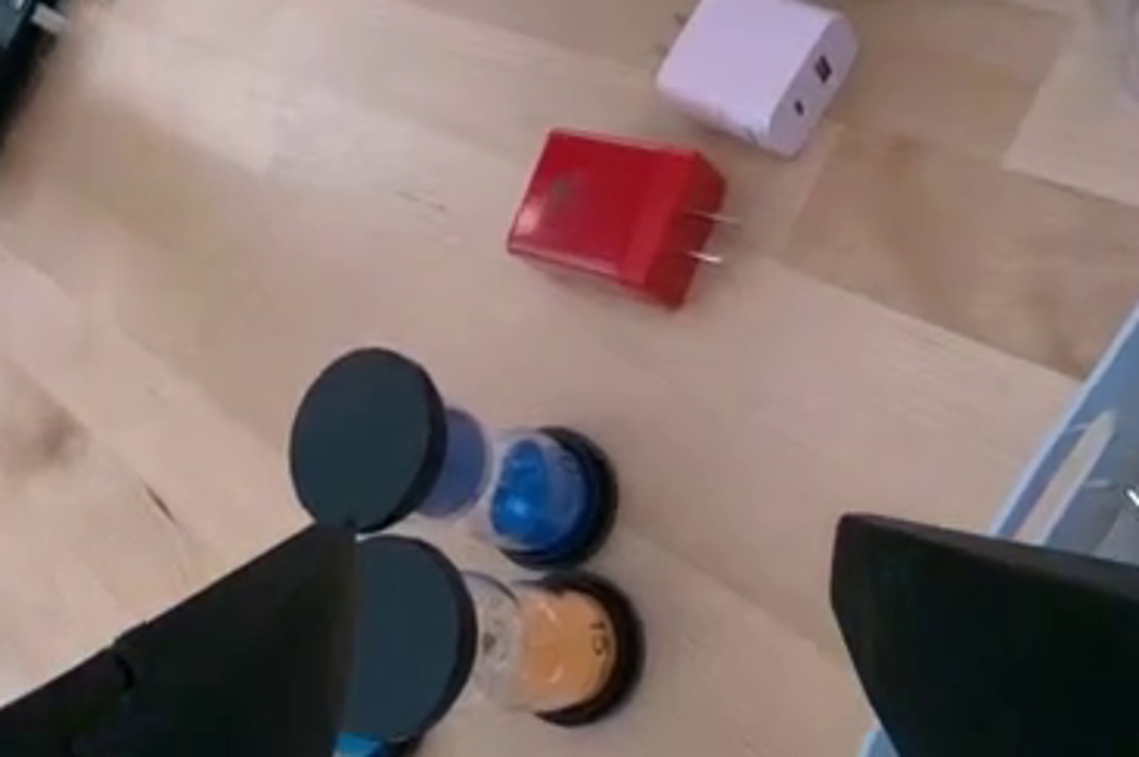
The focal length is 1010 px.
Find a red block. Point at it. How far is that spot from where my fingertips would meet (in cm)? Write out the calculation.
Where the fingertips would meet: at (613, 566), depth ≈ 10.9 cm
Red block: at (625, 197), depth ≈ 31.0 cm
Forward = object depth - fingertip depth = 31.0 - 10.9 = 20.1 cm
Right of the fingertips ≈ 2.3 cm
Down from the fingertips ≈ -8.0 cm
Straight-line distance = sqrt(forward^2 + right^2 + down^2) = sqrt(20.1^2 + 2.3^2 + (-8.0)^2) = 21.8 cm
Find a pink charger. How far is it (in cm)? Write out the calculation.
Position in the image: (761, 54)
Edges: (685, 29), (832, 95)
Apparent size = sqrt((832 - 685)^2 + (95 - 29)^2) = 161 px
Real size ≈ 4.9 cm
Distance = focal length * real size / apparent size = 1010 * 4.9 / 161 = 30.7 cm
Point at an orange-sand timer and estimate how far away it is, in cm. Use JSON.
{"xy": [522, 640], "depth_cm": 26.3}
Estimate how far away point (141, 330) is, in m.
0.467
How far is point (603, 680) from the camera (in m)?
0.293
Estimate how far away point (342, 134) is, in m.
0.426
